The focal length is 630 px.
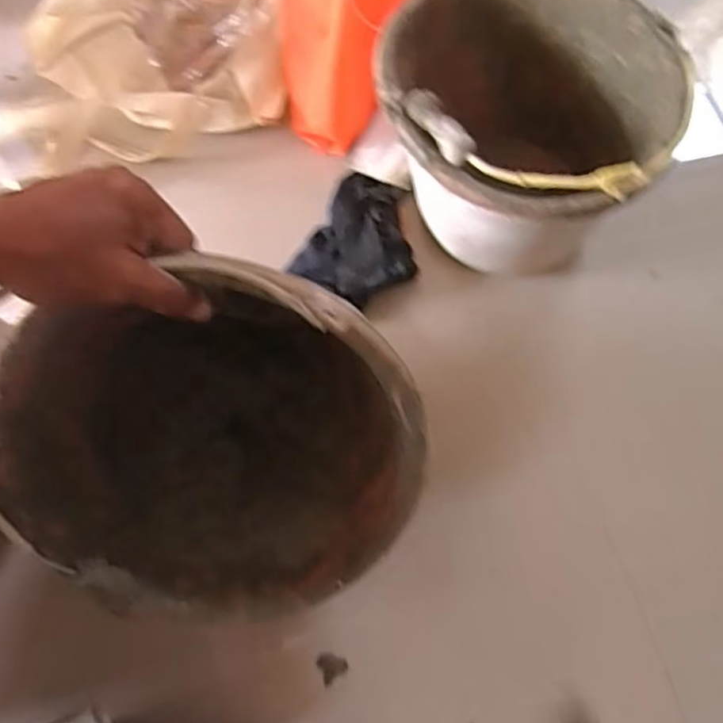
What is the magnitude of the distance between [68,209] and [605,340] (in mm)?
525

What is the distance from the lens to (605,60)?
60.9 centimetres

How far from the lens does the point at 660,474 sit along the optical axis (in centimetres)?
62.4

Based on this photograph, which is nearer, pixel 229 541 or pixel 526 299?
pixel 229 541

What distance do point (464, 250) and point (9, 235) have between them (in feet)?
1.44

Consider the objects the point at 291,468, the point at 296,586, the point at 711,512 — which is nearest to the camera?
the point at 296,586

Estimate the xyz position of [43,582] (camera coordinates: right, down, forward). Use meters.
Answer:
(-0.300, 0.209, 0.610)

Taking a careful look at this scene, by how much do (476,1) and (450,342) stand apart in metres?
0.34

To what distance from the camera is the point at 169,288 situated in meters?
0.36

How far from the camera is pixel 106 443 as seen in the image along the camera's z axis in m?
0.50

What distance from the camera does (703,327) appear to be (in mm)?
631

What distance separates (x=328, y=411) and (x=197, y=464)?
4.68 inches

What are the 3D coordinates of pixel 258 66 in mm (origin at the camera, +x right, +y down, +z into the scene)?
(-124, -361, 771)

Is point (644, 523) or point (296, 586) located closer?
point (296, 586)

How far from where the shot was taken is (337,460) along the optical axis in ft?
1.80

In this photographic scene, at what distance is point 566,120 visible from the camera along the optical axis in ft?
2.25

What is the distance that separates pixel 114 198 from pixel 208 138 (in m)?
0.49

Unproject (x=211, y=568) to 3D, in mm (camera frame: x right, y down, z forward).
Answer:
(-116, 160, 496)

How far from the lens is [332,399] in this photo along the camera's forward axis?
56.2 centimetres

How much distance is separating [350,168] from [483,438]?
348mm

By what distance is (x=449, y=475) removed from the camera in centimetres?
67.6

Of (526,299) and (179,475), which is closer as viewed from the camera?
(179,475)

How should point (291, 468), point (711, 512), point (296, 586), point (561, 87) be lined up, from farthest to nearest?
1. point (561, 87)
2. point (711, 512)
3. point (291, 468)
4. point (296, 586)
